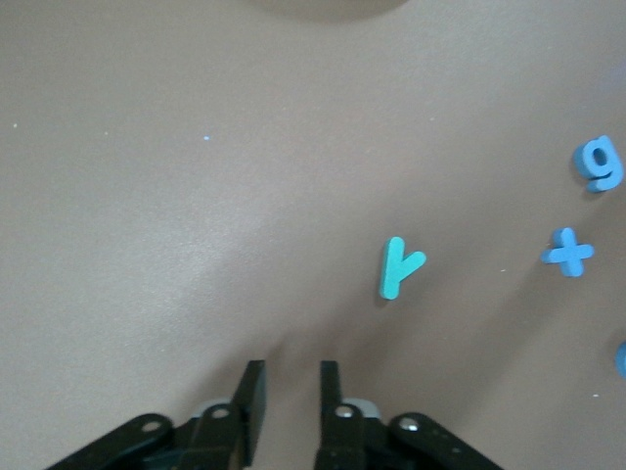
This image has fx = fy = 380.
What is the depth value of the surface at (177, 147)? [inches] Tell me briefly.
It's about 8.1 inches away.

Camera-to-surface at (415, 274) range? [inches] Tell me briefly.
Around 8.6 inches.

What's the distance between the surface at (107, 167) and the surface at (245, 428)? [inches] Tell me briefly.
They're about 6.0 inches apart.

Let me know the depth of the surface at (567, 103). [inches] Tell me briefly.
It's about 9.6 inches away.

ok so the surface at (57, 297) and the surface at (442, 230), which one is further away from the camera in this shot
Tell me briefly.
It's the surface at (442, 230).

